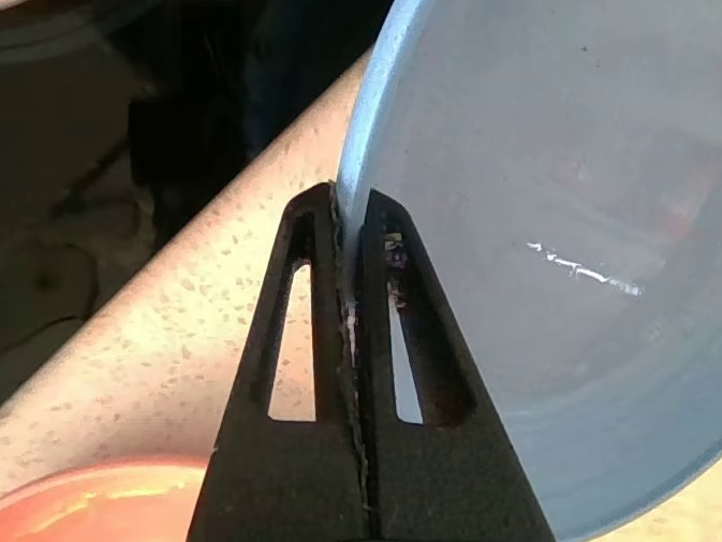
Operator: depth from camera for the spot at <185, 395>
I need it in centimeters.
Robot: 27.1 cm
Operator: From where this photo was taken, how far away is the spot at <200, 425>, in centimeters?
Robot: 27.6 cm
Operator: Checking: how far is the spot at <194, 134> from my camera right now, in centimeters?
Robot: 24.0 cm
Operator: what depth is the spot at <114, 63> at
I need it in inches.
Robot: 8.8 in
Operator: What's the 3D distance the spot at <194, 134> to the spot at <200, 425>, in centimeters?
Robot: 11.6 cm
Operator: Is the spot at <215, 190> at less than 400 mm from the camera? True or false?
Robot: true
